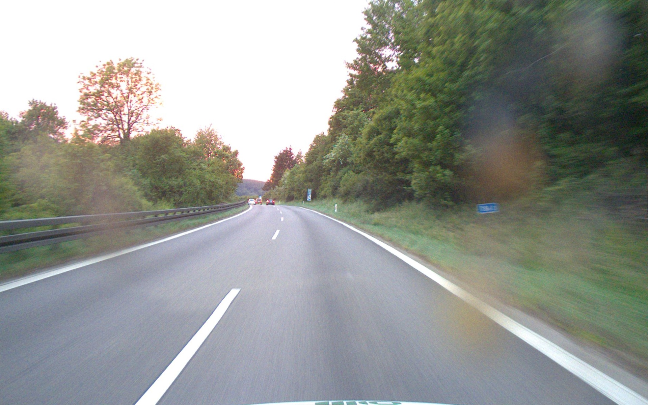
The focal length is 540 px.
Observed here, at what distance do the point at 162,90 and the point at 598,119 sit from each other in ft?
189

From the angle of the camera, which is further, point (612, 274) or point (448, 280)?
point (448, 280)

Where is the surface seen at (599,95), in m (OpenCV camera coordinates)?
(8.14, -2.98, 16.43)

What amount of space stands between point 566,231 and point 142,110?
57208mm

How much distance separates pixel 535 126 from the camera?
2083 centimetres

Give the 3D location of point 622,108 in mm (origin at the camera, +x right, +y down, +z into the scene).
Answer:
(8574, -2518, 15939)

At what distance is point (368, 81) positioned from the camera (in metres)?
43.0

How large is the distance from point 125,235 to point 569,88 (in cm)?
1528

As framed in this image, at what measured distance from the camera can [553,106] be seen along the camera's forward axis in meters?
20.1

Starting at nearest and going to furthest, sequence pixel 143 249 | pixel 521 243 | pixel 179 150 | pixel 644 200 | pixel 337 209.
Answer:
pixel 644 200
pixel 521 243
pixel 143 249
pixel 337 209
pixel 179 150

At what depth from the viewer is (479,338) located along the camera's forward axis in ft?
19.8

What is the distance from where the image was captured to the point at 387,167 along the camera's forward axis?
135ft

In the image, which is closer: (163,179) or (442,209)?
(442,209)

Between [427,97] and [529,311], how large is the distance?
1757cm

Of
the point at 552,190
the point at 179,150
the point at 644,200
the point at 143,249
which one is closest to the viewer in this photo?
the point at 644,200

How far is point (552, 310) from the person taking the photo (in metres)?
7.31

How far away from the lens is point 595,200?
14995 millimetres

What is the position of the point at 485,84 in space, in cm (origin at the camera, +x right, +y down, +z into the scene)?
(691, -485, 2410)

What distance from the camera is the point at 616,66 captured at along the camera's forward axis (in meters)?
16.5

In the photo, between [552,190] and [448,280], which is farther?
[552,190]

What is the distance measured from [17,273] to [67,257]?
8.90 feet

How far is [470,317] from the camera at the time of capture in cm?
712

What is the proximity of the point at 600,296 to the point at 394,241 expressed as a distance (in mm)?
12630
